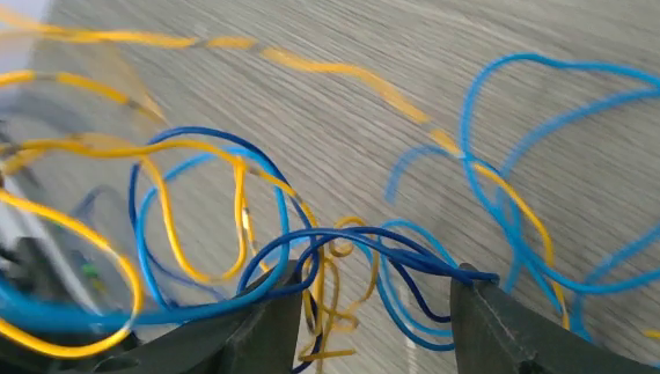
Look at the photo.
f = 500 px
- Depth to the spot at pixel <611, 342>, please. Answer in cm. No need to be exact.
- About 14 cm from the camera.
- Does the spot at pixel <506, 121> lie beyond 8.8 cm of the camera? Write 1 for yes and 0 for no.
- 1
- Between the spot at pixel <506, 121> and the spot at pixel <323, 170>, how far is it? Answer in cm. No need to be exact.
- I get 8 cm.
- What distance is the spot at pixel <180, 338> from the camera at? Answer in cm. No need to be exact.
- 9 cm from the camera.
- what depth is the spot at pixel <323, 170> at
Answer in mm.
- It's 225 mm away.
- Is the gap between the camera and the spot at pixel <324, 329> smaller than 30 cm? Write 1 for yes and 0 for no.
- 1
